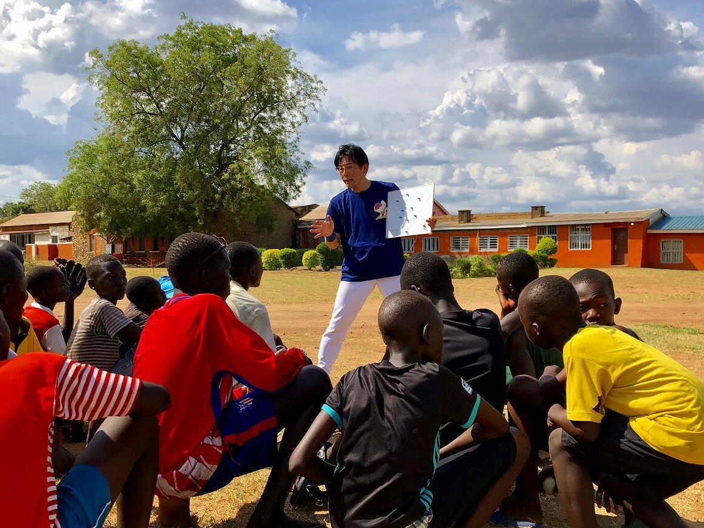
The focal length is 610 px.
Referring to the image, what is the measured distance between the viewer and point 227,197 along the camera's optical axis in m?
34.2

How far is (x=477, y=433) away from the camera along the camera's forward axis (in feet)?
8.69

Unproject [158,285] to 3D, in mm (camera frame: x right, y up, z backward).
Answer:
(-1506, -168, -4648)

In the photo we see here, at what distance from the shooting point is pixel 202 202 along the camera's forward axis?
34.1 meters

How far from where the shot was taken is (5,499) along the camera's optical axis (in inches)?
67.8

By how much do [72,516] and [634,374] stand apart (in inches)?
89.0

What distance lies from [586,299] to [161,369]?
2.14 m

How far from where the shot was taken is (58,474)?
340cm

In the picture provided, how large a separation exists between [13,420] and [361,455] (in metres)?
1.27

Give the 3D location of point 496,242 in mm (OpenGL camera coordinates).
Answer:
(9030, 1301, -38744)

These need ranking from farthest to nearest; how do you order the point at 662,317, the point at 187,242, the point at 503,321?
the point at 662,317 → the point at 503,321 → the point at 187,242

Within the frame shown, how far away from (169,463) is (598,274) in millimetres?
2358

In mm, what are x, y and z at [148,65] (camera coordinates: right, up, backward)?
(-11866, 11546, -35240)

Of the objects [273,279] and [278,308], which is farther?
[273,279]

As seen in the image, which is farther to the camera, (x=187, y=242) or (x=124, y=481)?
(x=187, y=242)

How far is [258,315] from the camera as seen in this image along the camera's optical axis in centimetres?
345

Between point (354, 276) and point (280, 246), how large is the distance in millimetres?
43156

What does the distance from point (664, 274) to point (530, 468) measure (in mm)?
25767

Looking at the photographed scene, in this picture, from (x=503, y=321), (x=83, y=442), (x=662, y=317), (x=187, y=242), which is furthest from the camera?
(x=662, y=317)

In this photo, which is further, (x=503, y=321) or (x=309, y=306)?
(x=309, y=306)

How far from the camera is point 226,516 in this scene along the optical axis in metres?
3.32

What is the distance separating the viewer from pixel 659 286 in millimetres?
20539

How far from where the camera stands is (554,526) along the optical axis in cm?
328
